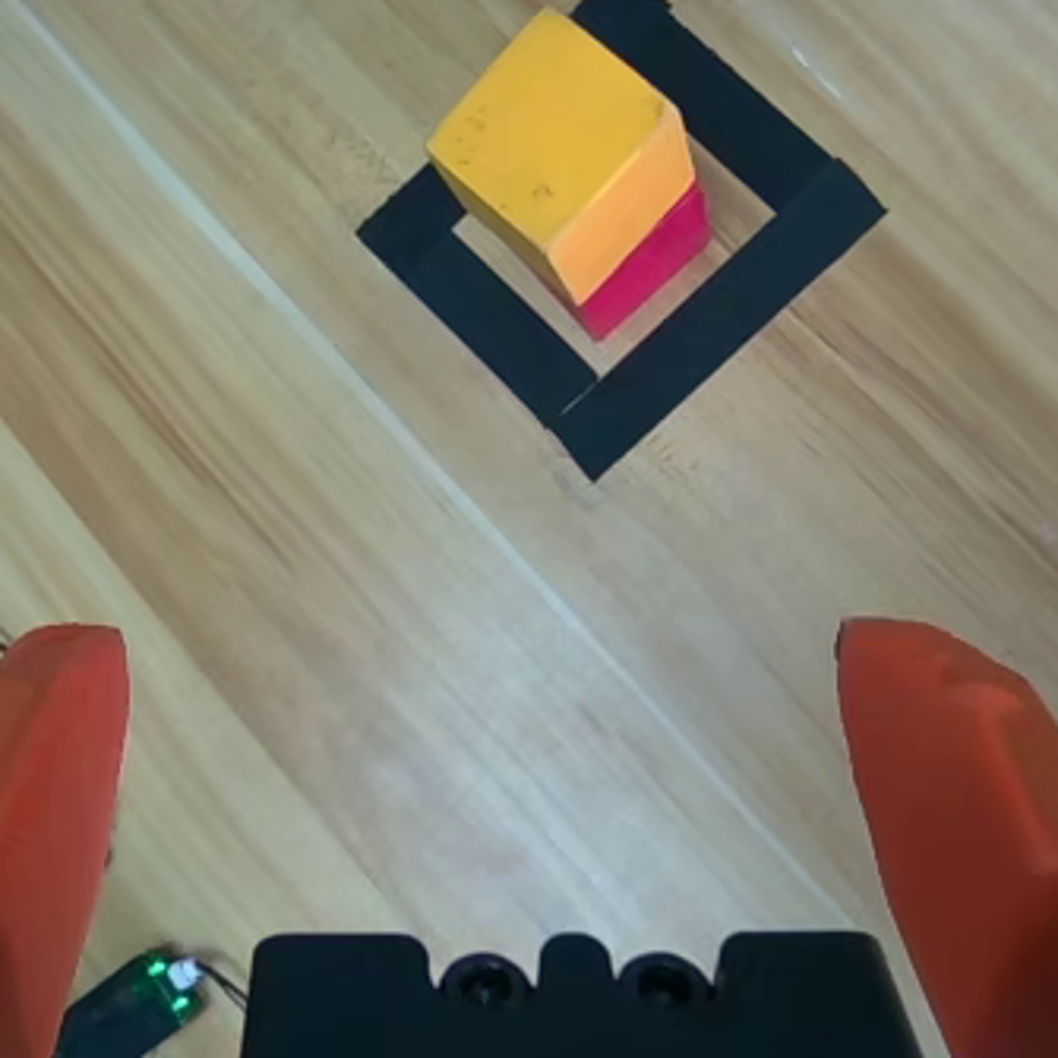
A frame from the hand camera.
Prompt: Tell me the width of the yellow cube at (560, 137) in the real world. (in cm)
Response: 5.0 centimetres

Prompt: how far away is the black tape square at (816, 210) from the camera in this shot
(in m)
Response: 0.322 metres

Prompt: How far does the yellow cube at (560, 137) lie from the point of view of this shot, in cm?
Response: 26.0 centimetres

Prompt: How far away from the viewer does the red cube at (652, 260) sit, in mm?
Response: 307 millimetres

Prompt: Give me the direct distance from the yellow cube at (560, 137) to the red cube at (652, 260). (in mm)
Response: 57 millimetres

